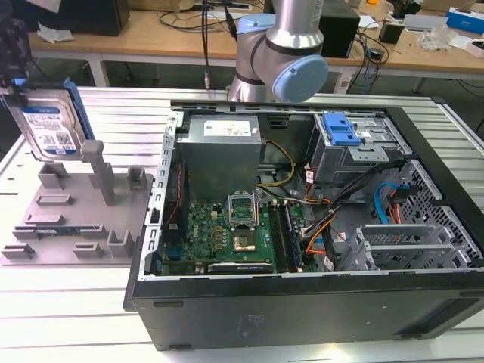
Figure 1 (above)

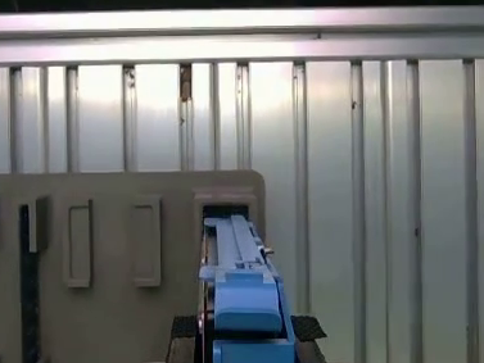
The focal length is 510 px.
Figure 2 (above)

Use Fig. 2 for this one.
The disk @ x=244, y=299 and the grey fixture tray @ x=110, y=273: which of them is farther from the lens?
The grey fixture tray

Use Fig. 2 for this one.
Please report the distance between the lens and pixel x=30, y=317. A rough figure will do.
13 in

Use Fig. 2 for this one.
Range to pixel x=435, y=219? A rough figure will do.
14 in

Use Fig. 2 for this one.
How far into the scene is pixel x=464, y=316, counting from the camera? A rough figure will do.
15 in

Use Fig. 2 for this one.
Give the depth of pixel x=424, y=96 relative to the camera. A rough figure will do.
14 in

